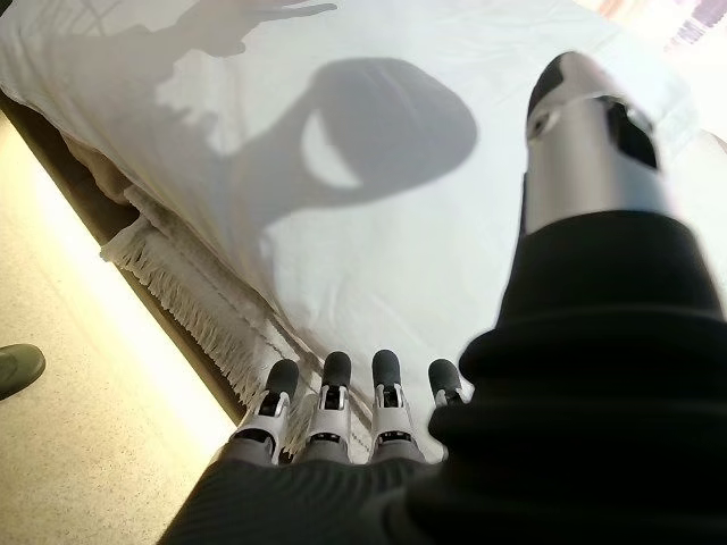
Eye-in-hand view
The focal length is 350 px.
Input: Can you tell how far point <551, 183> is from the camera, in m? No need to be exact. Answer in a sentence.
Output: Seen from the camera, point <551, 183> lies at a depth of 0.06 meters.
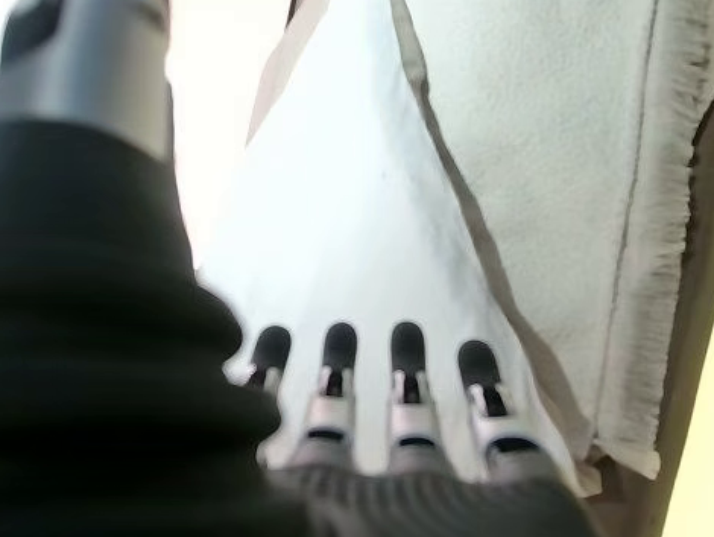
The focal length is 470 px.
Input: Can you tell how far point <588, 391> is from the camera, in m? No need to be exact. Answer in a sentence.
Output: Seen from the camera, point <588, 391> lies at a depth of 0.49 meters.
